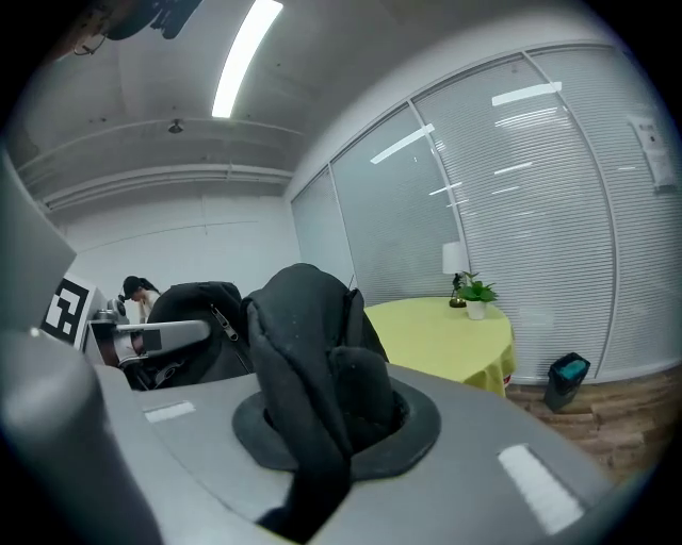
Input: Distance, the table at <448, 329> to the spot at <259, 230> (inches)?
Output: 109 inches
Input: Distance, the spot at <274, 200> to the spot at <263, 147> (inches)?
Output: 43 inches
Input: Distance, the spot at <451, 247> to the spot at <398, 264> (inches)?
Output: 24 inches
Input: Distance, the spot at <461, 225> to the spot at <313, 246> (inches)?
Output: 74 inches
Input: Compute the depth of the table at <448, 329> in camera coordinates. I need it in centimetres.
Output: 65 centimetres
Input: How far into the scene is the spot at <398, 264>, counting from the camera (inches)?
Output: 56 inches
